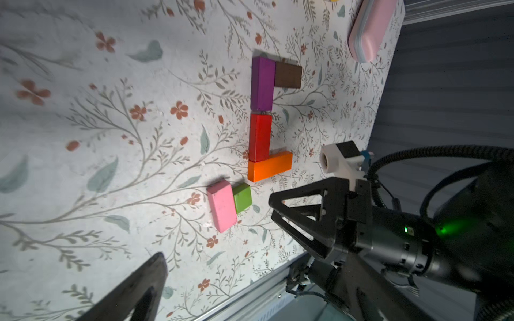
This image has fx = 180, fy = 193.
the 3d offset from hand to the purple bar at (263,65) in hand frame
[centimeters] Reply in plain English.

In the end effector's own frame, reaching the purple bar at (263,65) takes a move of 0.8 centimetres right, 8.6 centimetres up and 17.8 centimetres forward.

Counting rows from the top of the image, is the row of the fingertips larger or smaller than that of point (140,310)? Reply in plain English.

The row number is smaller for the fingertips.

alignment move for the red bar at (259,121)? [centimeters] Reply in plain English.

In its own frame, the gripper should go toward the red bar at (259,121) by 0.4 centimetres right and 2.5 centimetres up.

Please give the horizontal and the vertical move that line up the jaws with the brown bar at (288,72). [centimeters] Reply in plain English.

In the plane perpendicular to the gripper's axis, the tool must move to align with the brown bar at (288,72) by 4.3 centimetres right and 7.7 centimetres up.

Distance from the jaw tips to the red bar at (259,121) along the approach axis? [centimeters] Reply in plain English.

Counting only the direction the gripper points, the red bar at (259,121) is ahead of the jaw tips by 16.8 centimetres.

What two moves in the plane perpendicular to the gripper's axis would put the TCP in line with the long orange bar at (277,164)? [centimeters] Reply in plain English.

The in-plane displacement from the gripper axis to the long orange bar at (277,164) amounts to 3.2 centimetres right and 4.4 centimetres down.

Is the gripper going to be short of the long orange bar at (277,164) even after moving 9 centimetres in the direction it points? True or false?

True.

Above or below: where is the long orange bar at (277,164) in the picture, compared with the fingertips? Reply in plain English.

In the picture, the long orange bar at (277,164) is above the fingertips.

